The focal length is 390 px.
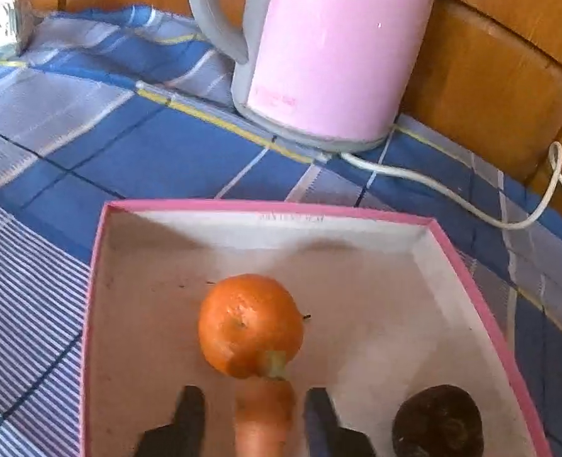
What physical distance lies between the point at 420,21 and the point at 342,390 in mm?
257

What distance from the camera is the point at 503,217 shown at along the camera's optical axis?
1.045ft

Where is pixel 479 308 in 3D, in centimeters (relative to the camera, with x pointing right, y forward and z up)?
(10.3, 17.8, -3.7)

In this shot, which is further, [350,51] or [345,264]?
[350,51]

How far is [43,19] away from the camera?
450 mm

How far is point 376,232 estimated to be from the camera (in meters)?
0.211

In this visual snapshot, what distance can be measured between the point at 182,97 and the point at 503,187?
12.89 inches

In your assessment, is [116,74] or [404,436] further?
[116,74]

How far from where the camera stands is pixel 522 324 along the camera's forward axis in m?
0.223

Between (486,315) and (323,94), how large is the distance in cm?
17.9

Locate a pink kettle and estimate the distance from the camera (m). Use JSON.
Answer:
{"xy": [331, 2], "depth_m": 0.223}

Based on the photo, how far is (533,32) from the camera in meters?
0.314

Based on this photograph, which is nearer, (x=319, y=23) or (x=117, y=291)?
(x=117, y=291)

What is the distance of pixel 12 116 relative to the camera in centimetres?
25.6

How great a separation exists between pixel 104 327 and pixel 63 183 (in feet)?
0.394

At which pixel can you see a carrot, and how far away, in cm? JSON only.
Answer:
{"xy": [265, 449], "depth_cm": 11.3}

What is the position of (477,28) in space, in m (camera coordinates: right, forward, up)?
(0.214, 0.342, 0.226)

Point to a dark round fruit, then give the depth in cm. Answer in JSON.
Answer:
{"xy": [438, 434], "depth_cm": 12.4}

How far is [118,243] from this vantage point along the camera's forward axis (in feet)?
0.546

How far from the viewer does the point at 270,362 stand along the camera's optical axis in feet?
0.426
